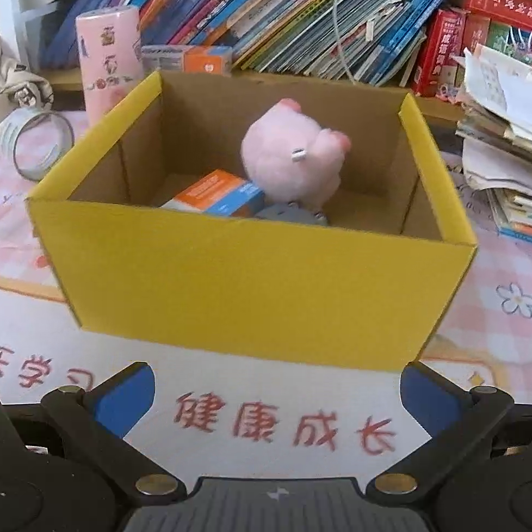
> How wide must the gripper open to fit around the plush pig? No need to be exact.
87 millimetres
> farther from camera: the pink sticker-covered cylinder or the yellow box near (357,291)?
the pink sticker-covered cylinder
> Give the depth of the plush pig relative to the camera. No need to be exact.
285 millimetres
